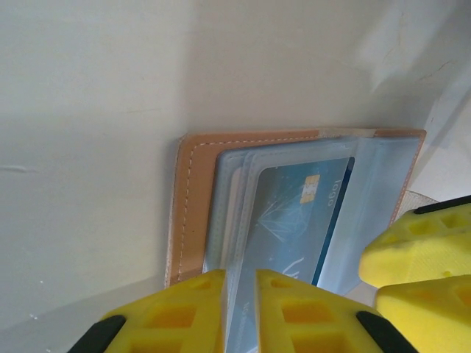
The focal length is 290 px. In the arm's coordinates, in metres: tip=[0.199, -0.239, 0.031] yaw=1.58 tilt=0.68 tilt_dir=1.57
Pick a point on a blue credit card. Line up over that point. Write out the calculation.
Blue credit card: pixel (296, 195)
Spot straight below the gripper: (231, 274)
Gap right in the image ≈ 0.028 m
Gap up in the image ≈ 0.021 m
Image right, in the arm's axes = (cos(yaw), sin(yaw)) = (cos(1.58), sin(1.58)) = (-0.009, 1.000)
Image up, in the arm's axes = (-sin(yaw), cos(yaw)) = (-1.000, -0.009)
Move = gap right * image right + gap up * image up = 0.028 * (-0.009, 1.000) + 0.021 * (-1.000, -0.009) = (-0.021, 0.028) m
Goal = tip + move = (0.199, -0.239) + (-0.021, 0.028) = (0.178, -0.211) m
Distance to move = sqrt((-0.021)^2 + 0.028^2) = 0.035 m
Lined up before the move (within 0.02 m)? 0.035 >= 0.02, so no
